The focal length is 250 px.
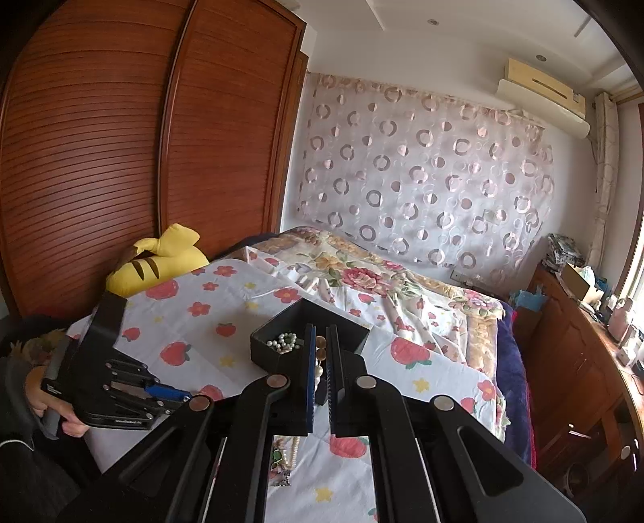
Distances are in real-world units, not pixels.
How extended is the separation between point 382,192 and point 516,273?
136.9 centimetres

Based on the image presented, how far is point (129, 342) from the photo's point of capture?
11.93 inches

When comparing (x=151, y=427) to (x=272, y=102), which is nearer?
(x=151, y=427)

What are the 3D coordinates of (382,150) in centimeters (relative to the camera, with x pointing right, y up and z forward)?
(51.4, 100.6, 185.0)

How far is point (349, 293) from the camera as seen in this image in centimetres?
105.7

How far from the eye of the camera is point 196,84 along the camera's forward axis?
667mm

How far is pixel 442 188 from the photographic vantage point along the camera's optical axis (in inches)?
68.36

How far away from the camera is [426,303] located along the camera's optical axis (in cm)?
101.2

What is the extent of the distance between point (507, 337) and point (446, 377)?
2.858ft

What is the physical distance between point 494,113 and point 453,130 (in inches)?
16.52

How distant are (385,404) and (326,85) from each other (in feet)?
8.117

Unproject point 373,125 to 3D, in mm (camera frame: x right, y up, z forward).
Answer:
(445, 1229, 1796)

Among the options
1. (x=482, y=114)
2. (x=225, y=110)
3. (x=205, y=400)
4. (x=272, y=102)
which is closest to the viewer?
(x=205, y=400)

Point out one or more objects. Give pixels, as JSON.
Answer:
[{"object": "little pearl bracelet", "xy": [284, 341]}]

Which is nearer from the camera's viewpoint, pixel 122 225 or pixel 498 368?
pixel 122 225

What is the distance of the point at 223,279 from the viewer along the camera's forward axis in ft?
1.716

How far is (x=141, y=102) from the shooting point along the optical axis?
1.763 ft

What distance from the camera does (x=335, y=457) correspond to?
228 mm
